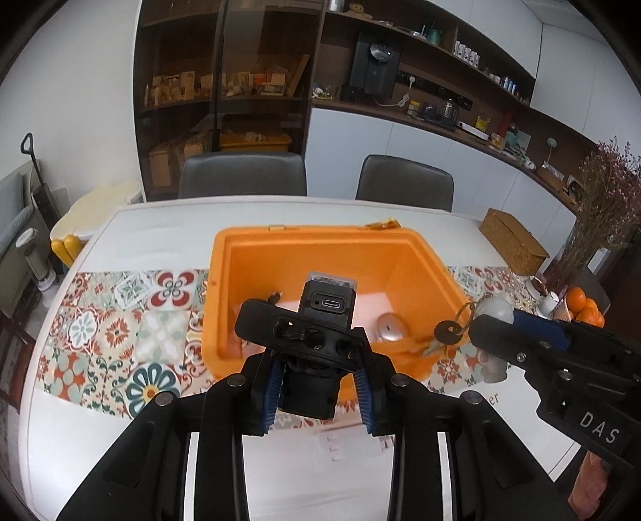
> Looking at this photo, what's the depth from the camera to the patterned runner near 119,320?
About 32.1cm.
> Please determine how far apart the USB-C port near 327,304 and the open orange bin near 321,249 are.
About 22.3cm.
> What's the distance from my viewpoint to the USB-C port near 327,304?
About 11.7cm.
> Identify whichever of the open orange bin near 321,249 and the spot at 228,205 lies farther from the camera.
The spot at 228,205.
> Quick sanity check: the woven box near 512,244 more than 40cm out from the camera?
Yep.
